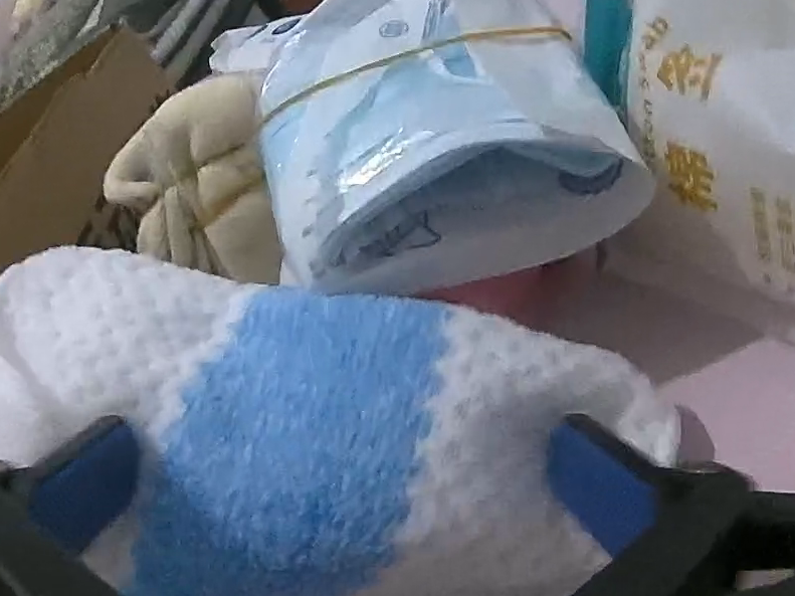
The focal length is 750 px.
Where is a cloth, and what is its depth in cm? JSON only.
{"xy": [348, 459], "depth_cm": 13.7}
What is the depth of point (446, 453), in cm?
13.7
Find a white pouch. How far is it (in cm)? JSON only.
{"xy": [442, 142], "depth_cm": 16.2}
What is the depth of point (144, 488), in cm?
13.5
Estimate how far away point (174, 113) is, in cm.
24.9
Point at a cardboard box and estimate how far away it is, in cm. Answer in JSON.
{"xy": [18, 191], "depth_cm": 27.5}
